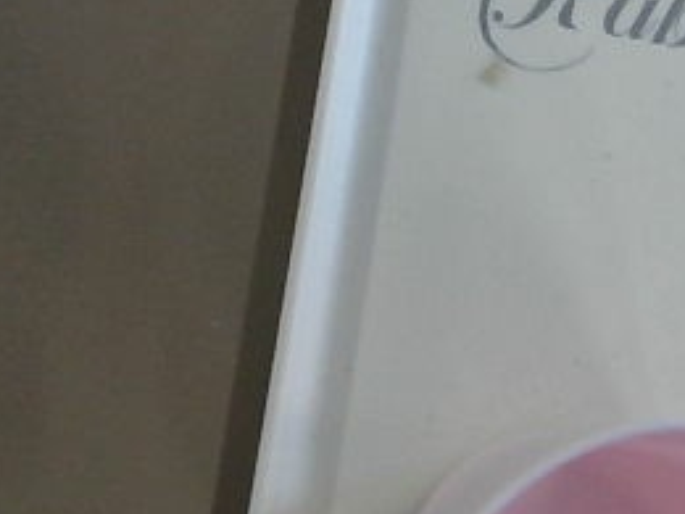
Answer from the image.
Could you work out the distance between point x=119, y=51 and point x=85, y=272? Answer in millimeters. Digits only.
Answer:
43
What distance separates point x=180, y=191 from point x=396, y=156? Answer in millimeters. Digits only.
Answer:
42
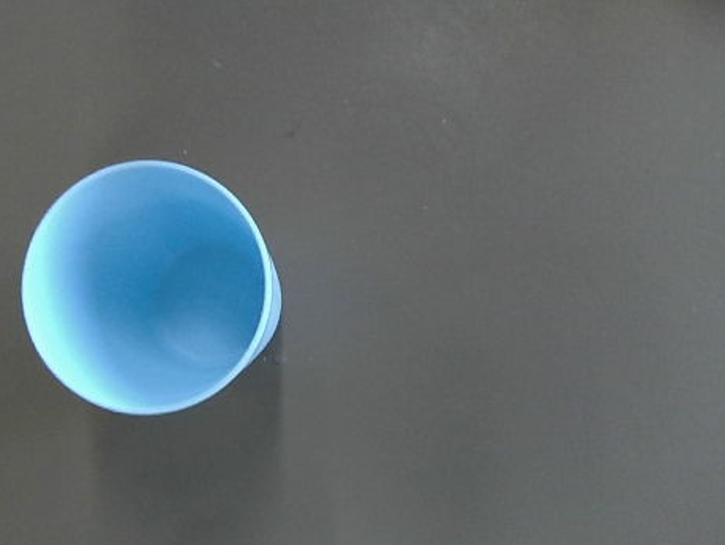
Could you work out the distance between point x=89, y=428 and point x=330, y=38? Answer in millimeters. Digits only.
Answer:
190
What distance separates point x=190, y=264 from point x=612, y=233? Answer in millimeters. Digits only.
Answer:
168
